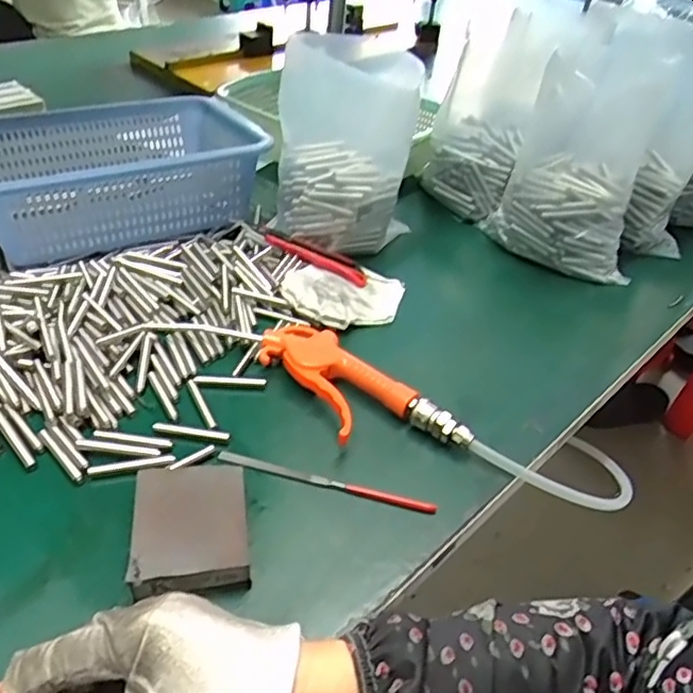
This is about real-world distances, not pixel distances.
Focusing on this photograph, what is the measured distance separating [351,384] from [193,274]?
0.209 metres

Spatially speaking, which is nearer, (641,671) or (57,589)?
(641,671)

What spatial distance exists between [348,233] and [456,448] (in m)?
0.283

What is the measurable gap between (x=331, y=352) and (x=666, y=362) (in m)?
1.735

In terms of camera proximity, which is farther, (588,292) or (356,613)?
(588,292)

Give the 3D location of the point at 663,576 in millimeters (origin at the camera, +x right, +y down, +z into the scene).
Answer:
(715, 519, 1412)

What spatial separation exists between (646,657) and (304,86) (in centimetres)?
55.3

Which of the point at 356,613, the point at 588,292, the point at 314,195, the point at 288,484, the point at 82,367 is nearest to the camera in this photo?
the point at 356,613

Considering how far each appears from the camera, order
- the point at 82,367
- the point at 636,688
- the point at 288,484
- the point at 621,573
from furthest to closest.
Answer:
the point at 621,573
the point at 82,367
the point at 288,484
the point at 636,688

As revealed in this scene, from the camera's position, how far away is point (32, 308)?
1.788 feet

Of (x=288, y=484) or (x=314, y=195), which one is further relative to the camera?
(x=314, y=195)

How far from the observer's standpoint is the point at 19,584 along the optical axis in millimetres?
378

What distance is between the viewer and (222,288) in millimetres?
600

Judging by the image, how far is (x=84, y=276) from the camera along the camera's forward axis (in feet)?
1.910

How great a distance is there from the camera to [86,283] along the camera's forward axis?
1.887 feet

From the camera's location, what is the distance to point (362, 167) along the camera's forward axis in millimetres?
678

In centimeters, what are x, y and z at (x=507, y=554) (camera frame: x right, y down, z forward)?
(35.8, 46.1, 139.0)

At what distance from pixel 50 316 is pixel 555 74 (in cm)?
51.6

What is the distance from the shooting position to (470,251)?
78.8 cm

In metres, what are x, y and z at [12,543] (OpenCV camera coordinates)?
(-0.213, 0.126, 0.399)

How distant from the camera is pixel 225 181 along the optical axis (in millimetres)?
656

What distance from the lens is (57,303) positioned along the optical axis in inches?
21.64

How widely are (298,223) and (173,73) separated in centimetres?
60.9
